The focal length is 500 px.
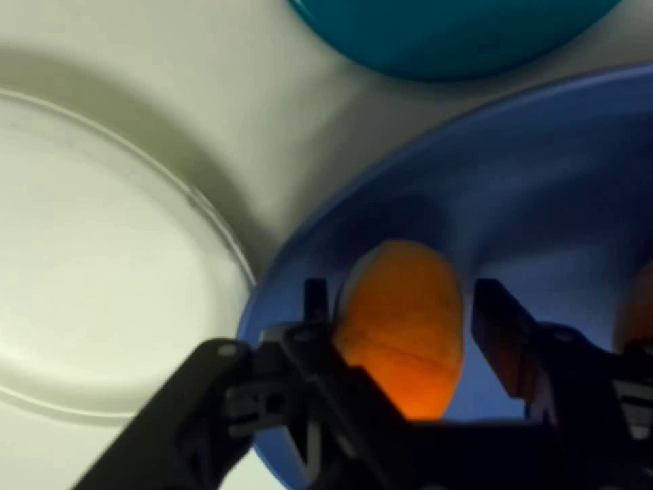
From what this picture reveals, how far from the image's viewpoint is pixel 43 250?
193mm

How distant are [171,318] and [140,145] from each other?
8.0cm

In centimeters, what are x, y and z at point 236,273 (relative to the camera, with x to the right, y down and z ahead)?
(-3.4, 1.1, 18.4)

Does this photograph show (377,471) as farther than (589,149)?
No

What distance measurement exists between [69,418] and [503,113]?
243 mm

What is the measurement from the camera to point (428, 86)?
0.147 metres

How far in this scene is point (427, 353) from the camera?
13.6 centimetres

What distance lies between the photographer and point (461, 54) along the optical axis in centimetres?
13.4

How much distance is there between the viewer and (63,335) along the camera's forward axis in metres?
0.223

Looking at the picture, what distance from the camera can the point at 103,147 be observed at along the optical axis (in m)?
0.159

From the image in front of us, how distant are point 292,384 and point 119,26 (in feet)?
0.370

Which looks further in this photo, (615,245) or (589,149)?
(615,245)

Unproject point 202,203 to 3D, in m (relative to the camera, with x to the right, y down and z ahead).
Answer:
(-0.043, -0.014, 0.171)

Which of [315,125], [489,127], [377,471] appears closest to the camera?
[377,471]

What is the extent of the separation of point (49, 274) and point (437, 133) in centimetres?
16.4

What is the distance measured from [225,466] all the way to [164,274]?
10.1 cm

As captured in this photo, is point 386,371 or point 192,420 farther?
point 386,371

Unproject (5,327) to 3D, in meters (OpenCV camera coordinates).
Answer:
(-0.147, 0.038, 0.222)

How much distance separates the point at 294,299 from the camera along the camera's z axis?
17.6cm

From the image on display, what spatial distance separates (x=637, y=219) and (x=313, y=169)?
10.4 centimetres

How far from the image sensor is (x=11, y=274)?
0.203 m

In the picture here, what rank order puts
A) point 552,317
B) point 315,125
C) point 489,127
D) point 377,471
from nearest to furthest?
point 377,471, point 489,127, point 315,125, point 552,317

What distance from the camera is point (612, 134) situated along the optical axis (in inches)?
5.45
